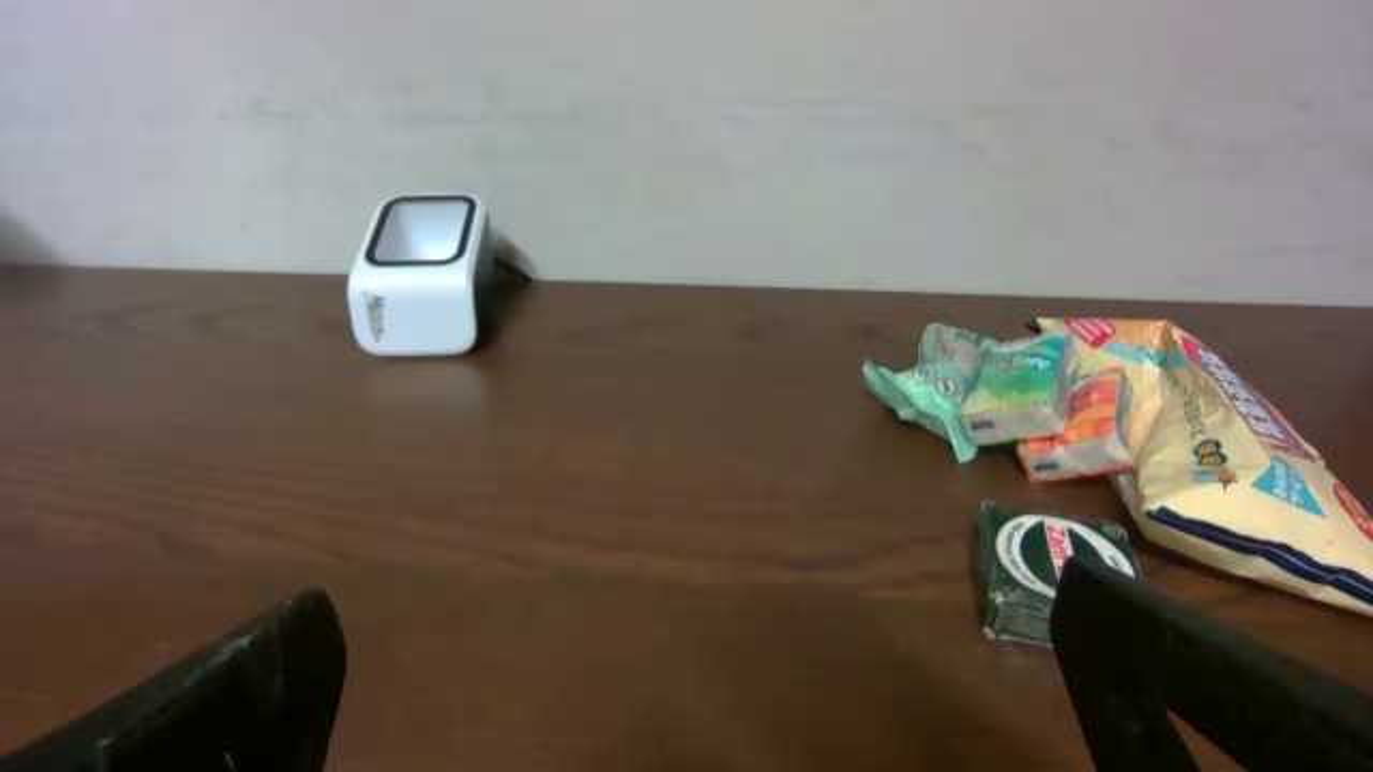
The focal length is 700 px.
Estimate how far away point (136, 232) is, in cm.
64.6
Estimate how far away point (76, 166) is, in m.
0.617
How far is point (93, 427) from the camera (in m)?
0.430
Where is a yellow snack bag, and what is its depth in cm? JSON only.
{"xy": [1236, 500], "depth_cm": 30.0}
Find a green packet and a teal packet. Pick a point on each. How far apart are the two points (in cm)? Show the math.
Green packet: pixel (1026, 543), depth ~ 31.5 cm
Teal packet: pixel (923, 393), depth ~ 41.8 cm
Difference in the image plane ~ 6.8 cm
Depth difference = 41.8 - 31.5 = 10.3 cm
Distance = sqrt(difference in the image plane**2 + depth difference**2) = sqrt(6.8**2 + 10.3**2) = 12.3 cm
